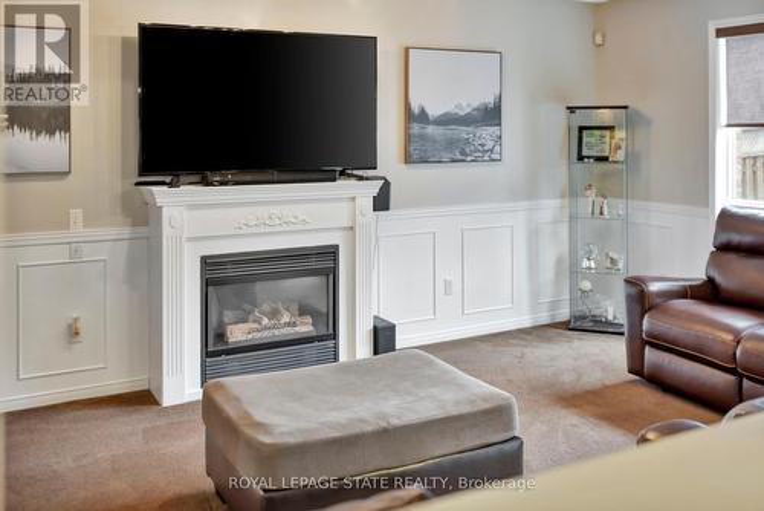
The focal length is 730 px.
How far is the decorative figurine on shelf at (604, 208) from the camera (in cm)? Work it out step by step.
Opposite edges: (604, 196), (604, 217)
True size ~ 16.5 cm
Apparent size = 217 - 196 = 21 px
Depth = focal length * true size / apparent size = 730 * 16.5 / 21 = 573.6 cm
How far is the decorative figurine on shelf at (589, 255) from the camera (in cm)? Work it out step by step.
Opposite edges: (591, 243), (588, 270)
True size ~ 21.0 cm
Apparent size = sqrt((591 - 588)**2 + (270 - 243)**2) = 27 px
Depth = focal length * true size / apparent size = 730 * 21.0 / 27 = 567.8 cm
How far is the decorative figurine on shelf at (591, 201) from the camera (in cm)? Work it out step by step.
Opposite edges: (590, 183), (591, 216)
True size ~ 26.1 cm
Apparent size = sqrt((591 - 590)**2 + (216 - 183)**2) = 33 px
Depth = focal length * true size / apparent size = 730 * 26.1 / 33 = 577.4 cm
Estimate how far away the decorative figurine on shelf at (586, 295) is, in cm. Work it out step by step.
Opposite edges: (585, 278), (585, 315)
True size ~ 28.5 cm
Apparent size = 315 - 278 = 37 px
Depth = focal length * true size / apparent size = 730 * 28.5 / 37 = 562.3 cm
